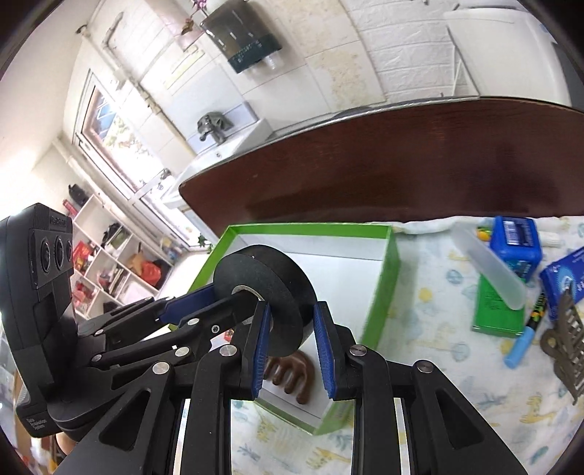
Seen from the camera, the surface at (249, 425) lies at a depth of 207mm.
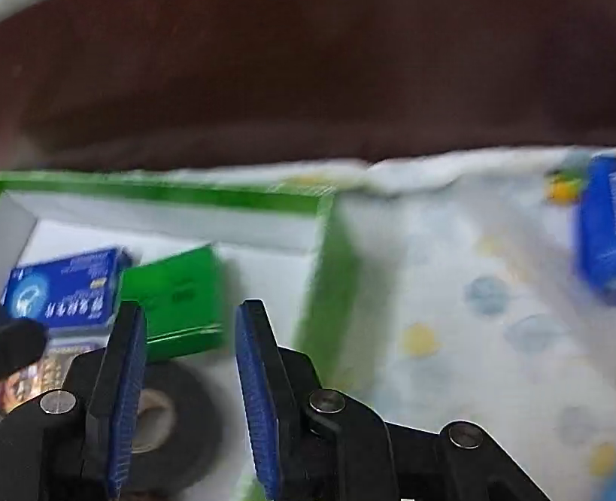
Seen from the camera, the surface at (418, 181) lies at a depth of 239mm.
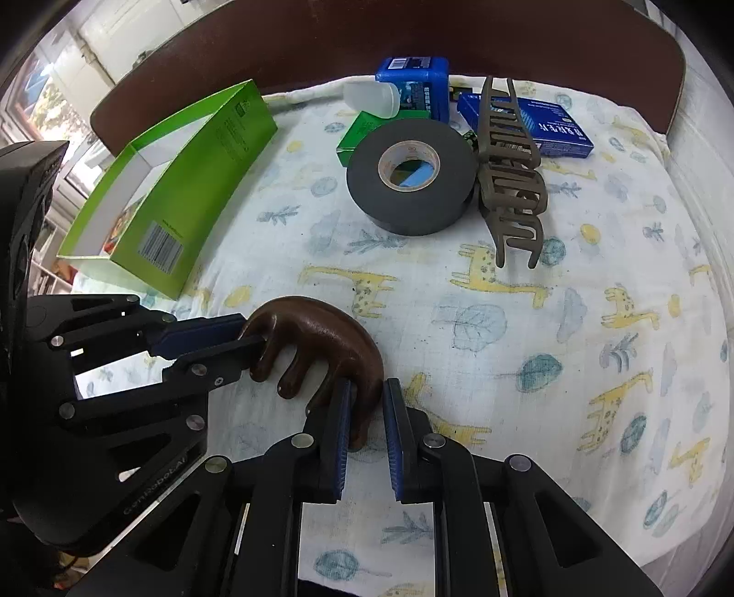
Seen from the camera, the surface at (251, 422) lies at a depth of 133mm.
